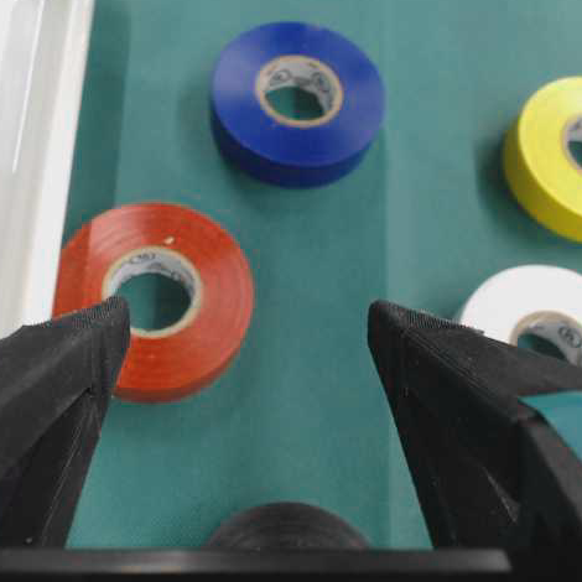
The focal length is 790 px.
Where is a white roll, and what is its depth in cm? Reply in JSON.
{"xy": [552, 304], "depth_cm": 30.5}
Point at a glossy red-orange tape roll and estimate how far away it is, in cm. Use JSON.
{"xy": [167, 239], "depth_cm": 29.8}
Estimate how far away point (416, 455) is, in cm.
13.7
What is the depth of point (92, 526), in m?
0.27
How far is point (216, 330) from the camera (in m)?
0.28
